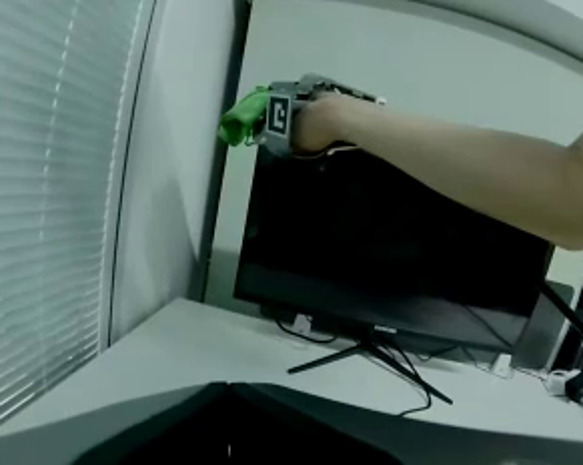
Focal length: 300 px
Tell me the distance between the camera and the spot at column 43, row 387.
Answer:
~355 mm
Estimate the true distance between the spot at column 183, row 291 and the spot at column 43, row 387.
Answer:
~565 mm
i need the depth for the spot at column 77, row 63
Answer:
~344 mm
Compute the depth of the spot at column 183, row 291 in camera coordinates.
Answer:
~913 mm
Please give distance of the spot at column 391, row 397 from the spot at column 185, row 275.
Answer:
~666 mm
